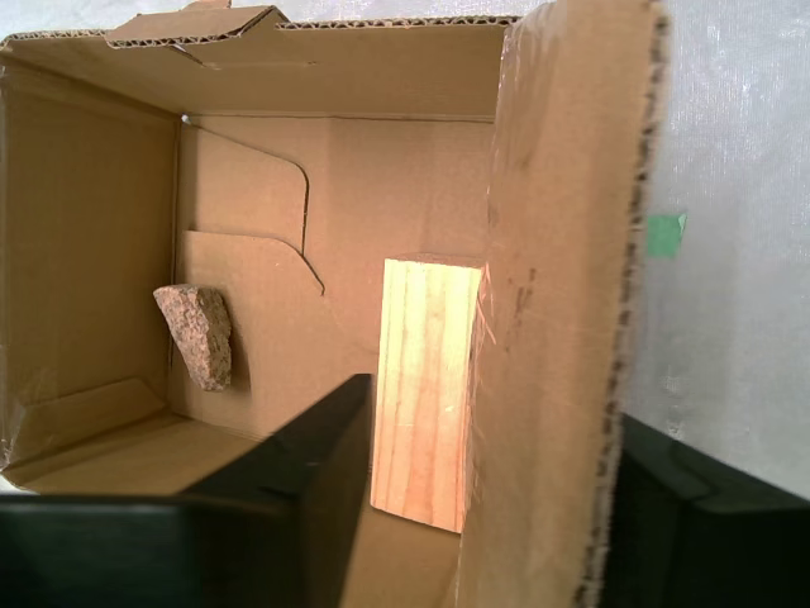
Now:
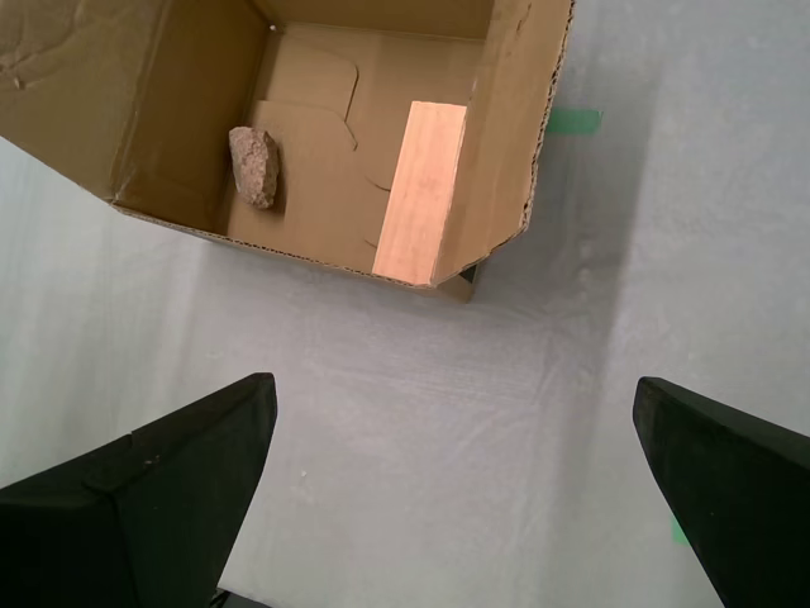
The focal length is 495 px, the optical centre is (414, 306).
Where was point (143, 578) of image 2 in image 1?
on the gripper
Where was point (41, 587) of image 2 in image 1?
on the gripper
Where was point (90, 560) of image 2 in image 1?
on the gripper
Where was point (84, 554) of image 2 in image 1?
on the gripper
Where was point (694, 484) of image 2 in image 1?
on the gripper
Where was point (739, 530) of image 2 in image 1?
on the gripper
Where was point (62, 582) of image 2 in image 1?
on the gripper
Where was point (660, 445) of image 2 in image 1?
on the gripper
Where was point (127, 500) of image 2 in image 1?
on the gripper
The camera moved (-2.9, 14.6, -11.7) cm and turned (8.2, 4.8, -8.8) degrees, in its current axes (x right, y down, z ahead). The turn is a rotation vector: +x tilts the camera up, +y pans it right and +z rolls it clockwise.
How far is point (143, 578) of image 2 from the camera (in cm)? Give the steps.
In image 1: it moves with the camera, so can't triangulate
Estimated depth ~ 6.3 cm
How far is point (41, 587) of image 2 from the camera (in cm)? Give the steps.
In image 1: it moves with the camera, so can't triangulate
Estimated depth ~ 4.8 cm
